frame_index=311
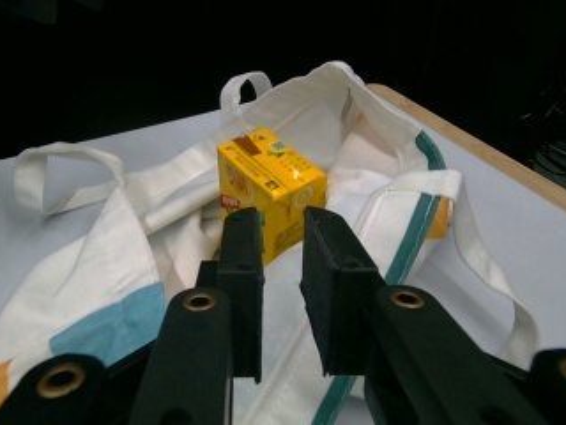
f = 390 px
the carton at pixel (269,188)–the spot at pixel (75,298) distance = 12 cm
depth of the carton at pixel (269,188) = 21 cm
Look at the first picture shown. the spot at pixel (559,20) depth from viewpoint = 126 cm
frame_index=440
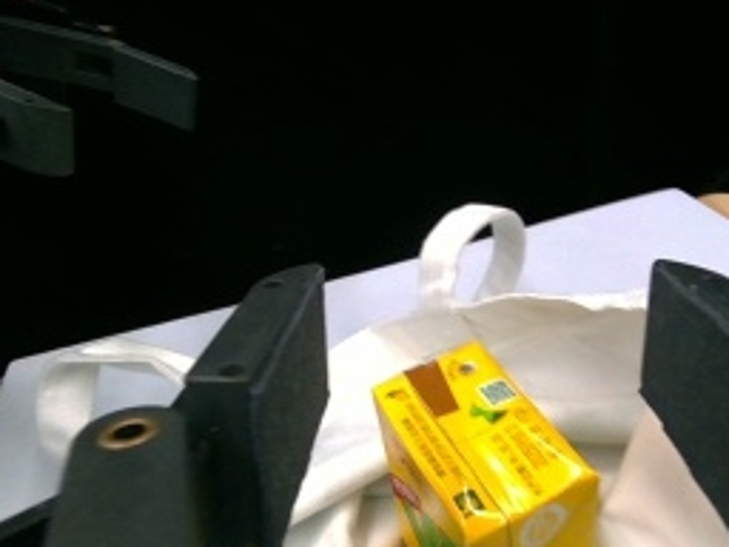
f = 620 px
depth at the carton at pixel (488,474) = 16 cm
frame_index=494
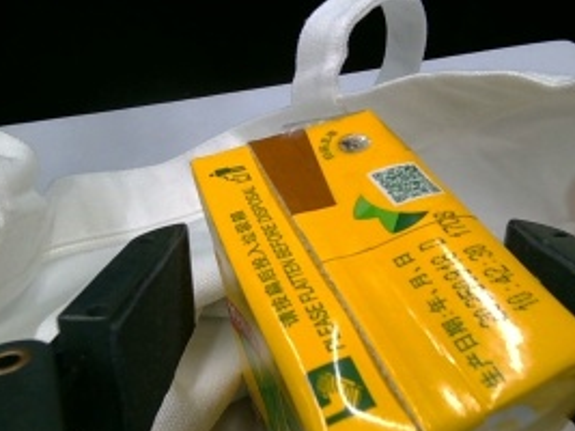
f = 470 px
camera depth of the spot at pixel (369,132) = 8 cm
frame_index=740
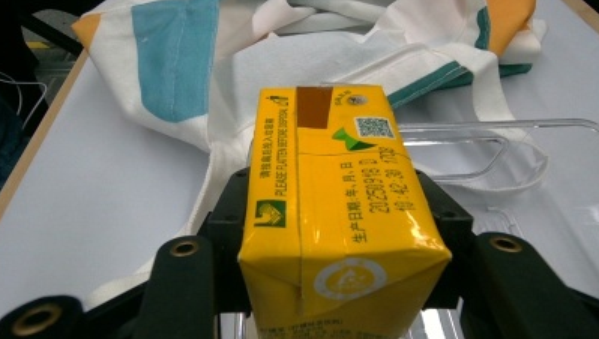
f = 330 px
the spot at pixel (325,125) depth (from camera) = 9 cm
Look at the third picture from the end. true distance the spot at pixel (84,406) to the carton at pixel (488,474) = 21 cm
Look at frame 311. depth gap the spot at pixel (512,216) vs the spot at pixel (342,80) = 9 cm
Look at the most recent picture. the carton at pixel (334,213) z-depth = 6 cm
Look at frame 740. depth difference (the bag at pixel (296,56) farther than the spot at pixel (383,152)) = 13 cm
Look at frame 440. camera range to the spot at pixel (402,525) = 23 cm
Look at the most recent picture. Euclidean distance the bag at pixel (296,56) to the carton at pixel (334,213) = 17 cm
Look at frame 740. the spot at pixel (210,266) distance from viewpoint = 6 cm
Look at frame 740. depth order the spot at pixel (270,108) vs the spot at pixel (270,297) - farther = the spot at pixel (270,108)
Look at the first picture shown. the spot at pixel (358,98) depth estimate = 27 cm
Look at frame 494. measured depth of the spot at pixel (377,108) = 15 cm
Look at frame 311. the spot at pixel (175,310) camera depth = 6 cm
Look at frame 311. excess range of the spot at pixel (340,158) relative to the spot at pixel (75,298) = 10 cm
